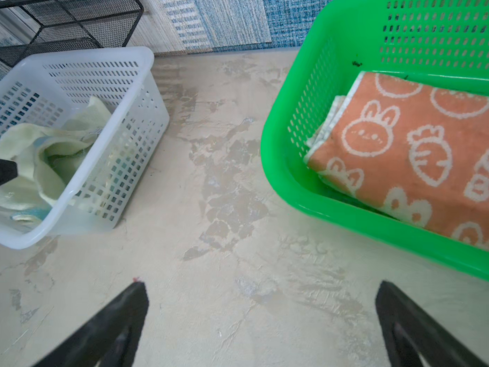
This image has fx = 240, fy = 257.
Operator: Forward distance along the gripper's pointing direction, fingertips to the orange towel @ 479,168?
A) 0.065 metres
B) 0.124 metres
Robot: B) 0.124 metres
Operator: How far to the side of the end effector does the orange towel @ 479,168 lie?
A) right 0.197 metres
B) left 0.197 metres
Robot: A) right 0.197 metres
